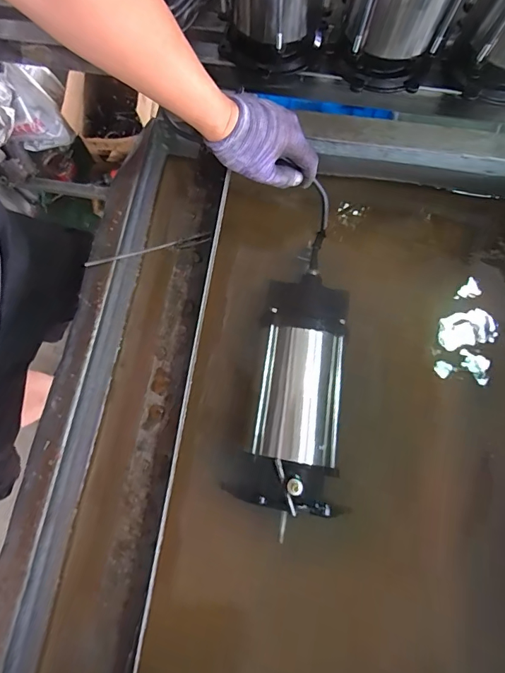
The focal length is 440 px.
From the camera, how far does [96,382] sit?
533 mm

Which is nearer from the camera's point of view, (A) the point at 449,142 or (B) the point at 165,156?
(A) the point at 449,142

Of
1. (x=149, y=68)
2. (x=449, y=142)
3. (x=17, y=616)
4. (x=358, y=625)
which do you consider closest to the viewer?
(x=149, y=68)

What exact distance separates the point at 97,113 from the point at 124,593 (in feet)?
4.653

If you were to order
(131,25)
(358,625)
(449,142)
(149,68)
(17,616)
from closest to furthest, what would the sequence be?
(131,25)
(149,68)
(17,616)
(449,142)
(358,625)

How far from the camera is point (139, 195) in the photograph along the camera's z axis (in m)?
0.546

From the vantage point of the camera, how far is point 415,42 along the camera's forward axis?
0.487 m

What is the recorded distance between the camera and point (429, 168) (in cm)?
56.7

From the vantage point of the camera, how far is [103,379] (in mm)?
556

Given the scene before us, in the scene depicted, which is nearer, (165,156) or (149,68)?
(149,68)

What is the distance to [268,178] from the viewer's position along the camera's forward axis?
18.45 inches

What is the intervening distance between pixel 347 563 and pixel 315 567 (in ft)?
0.124

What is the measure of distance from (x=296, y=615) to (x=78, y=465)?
0.306 m

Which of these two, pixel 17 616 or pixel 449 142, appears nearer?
pixel 17 616

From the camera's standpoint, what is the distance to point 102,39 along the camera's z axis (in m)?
0.294

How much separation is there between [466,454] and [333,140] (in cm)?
43.2

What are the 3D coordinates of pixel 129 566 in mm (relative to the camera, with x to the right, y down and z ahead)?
(-117, 205, 468)

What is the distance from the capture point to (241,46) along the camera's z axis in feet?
1.699

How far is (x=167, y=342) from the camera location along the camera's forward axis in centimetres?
49.4

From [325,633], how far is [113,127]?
143.7cm

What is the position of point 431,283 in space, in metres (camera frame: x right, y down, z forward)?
(0.259, -0.087, 0.639)

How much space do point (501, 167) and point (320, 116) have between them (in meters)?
0.243

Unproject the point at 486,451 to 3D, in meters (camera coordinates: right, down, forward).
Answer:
(0.288, 0.128, 0.592)
